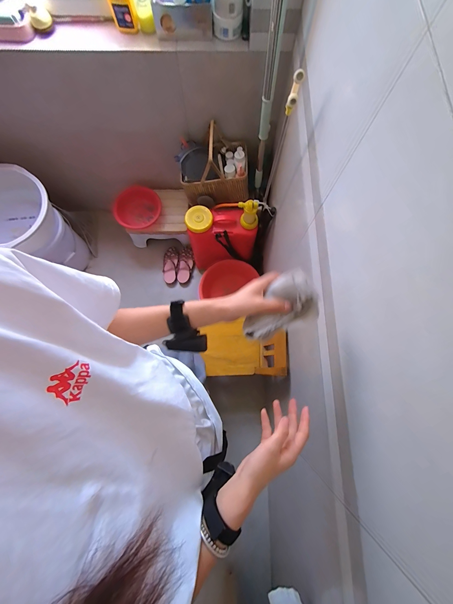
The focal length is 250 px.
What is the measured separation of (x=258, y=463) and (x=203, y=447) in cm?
13.5

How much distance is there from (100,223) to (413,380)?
1.770 meters

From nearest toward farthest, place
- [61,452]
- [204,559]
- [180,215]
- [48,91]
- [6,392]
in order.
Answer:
1. [6,392]
2. [61,452]
3. [204,559]
4. [48,91]
5. [180,215]

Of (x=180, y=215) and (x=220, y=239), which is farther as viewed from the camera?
(x=180, y=215)

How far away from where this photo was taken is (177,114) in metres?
1.088

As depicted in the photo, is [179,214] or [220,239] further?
[179,214]

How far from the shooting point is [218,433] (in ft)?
1.618

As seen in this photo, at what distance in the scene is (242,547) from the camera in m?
1.159

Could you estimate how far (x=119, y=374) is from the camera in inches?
10.63

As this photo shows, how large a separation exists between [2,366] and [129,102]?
1.242 m

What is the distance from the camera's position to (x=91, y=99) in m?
1.018

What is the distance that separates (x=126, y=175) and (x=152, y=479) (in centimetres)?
155.1

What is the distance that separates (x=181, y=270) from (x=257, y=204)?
26.14 inches

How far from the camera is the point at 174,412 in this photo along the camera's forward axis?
1.077ft

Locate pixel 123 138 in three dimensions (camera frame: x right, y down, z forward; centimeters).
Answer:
(-50.2, -79.3, 122.1)

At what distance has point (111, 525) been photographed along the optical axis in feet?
0.734

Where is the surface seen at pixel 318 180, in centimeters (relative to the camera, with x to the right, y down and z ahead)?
(22.0, -29.1, 60.2)

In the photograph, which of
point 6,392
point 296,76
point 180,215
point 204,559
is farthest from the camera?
point 180,215

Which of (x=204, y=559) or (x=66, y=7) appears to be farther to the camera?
(x=66, y=7)

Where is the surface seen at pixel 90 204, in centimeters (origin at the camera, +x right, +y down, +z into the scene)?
(-85.7, -61.6, 158.5)

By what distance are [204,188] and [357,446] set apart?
108.0 cm

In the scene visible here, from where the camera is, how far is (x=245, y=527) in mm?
1184

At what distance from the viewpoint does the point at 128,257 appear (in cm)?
155.5
